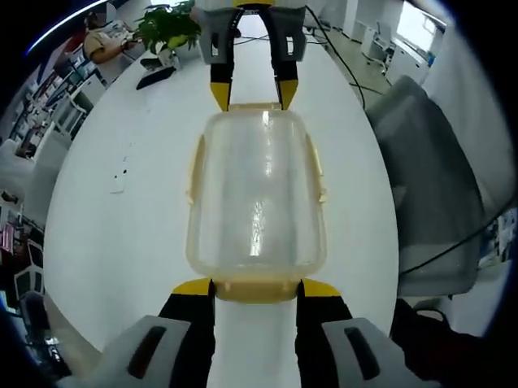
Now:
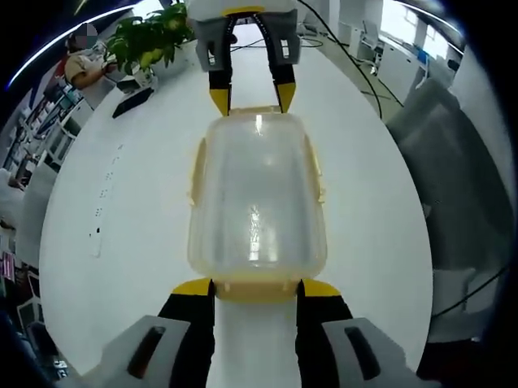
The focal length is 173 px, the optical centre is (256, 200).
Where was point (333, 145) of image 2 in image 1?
[314, 121]
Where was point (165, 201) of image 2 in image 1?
[188, 148]
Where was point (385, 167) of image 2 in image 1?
[354, 141]
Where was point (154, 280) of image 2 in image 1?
[172, 202]
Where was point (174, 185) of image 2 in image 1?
[196, 138]
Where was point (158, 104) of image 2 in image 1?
[178, 84]
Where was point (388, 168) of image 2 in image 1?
[357, 142]
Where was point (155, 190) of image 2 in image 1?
[180, 141]
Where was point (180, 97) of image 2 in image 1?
[201, 77]
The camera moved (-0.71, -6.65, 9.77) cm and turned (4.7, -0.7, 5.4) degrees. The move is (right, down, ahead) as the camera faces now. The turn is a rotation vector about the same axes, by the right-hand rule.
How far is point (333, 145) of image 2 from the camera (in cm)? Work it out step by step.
Match in image 1: (314, 121)
Lens distortion: too large to triangulate
Estimated depth ≈ 24.3 cm
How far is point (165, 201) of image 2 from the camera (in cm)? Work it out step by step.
Match in image 1: (188, 148)
Lens distortion: too large to triangulate
Estimated depth ≈ 22.9 cm
